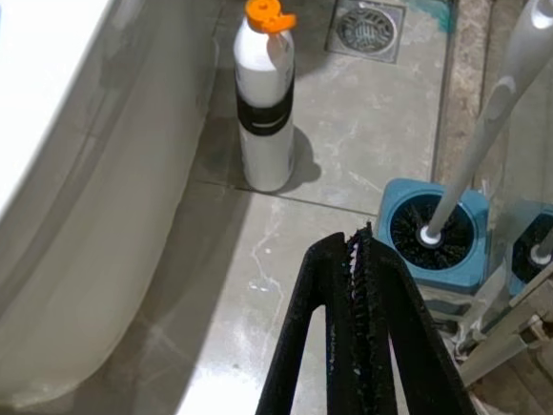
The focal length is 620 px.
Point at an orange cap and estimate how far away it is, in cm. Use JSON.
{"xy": [263, 9], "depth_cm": 51.9}
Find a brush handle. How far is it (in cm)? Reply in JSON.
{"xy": [547, 13], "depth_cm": 32.5}
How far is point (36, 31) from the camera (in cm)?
35.0
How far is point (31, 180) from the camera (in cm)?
33.0
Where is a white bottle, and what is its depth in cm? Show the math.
Location: (263, 49)
Endpoints: (236, 92), (293, 93)
Size in pixels = √((293 − 236)² + (93 − 92)²) = 57 px
Actual size ≈ 5.5 cm
Depth = focal length × actual size / size in pixels = 620 × 5.5 / 57 = 59.8 cm
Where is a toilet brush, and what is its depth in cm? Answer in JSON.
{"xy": [441, 218], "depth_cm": 53.4}
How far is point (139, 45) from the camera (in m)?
0.420
